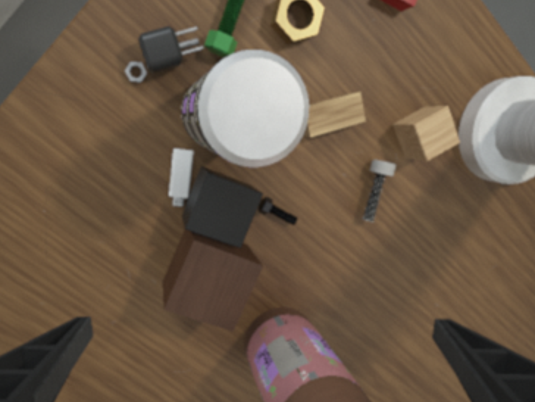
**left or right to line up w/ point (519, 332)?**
Right

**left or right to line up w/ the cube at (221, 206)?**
Left

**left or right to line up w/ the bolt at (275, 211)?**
Right

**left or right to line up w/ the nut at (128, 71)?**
Left

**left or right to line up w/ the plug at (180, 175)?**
Left

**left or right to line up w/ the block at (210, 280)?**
Left

